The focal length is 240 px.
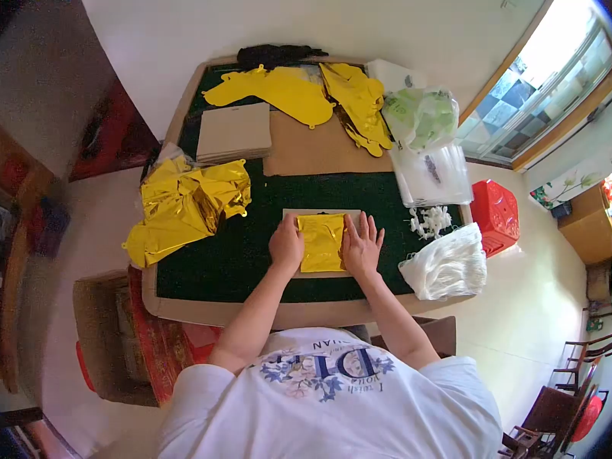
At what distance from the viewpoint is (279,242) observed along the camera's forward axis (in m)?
0.470

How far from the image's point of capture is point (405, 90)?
62.6 cm

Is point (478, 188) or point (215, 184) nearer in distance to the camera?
point (215, 184)

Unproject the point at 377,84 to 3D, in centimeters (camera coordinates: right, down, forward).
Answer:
(26.2, -53.3, 71.3)

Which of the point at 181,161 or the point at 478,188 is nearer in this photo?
the point at 181,161

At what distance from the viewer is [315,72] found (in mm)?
717

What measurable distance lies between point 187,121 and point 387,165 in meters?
0.641

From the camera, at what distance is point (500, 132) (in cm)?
137.9

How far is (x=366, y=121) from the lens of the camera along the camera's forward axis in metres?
0.664

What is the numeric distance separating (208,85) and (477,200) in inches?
52.19

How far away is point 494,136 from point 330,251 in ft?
6.835

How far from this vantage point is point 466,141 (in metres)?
1.571

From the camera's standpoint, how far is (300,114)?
64.5 cm

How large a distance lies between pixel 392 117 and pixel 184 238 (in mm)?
702

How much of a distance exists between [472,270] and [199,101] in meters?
1.010

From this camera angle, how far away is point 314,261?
526 millimetres

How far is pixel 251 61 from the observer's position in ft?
2.336

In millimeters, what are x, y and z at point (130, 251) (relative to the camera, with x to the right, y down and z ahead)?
(-437, 57, 461)

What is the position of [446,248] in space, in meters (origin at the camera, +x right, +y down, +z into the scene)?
(0.359, 0.049, 0.521)

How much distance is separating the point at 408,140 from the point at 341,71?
403 mm
